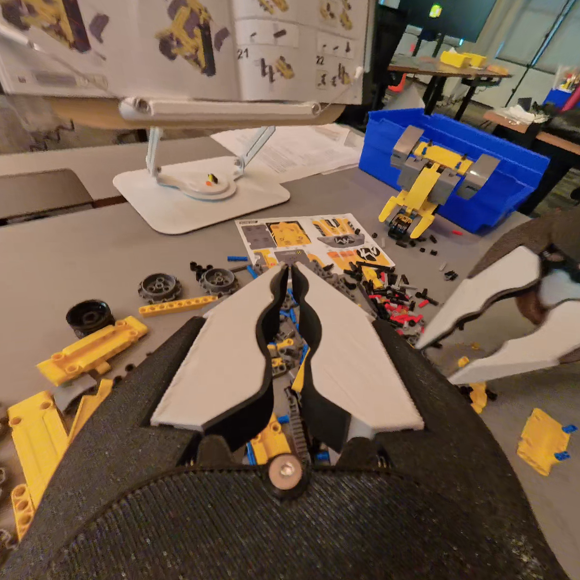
Can you tell if pixel (60, 13) is closer to the camera than pixel (222, 399)? True or false?
=> False
Can you tell if pixel (579, 312) is closer to the camera than pixel (397, 415)? True or false?
=> False
Can you tell if pixel (81, 486) is closer to the camera than pixel (129, 24)? True or false?
=> True
Is it more than 5 inches from the camera to pixel (222, 432)? True or false?
=> False
